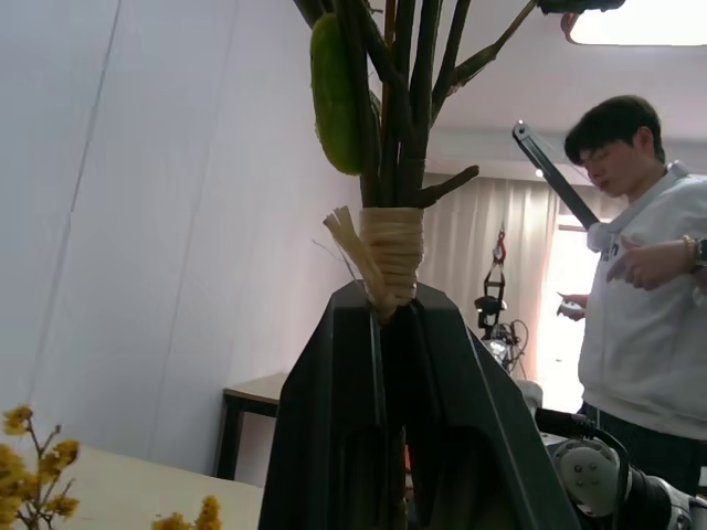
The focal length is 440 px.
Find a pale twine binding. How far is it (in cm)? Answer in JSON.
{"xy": [387, 254], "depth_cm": 8.3}
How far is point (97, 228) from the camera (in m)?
0.787
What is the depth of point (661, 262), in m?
0.889
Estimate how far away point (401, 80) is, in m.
0.082
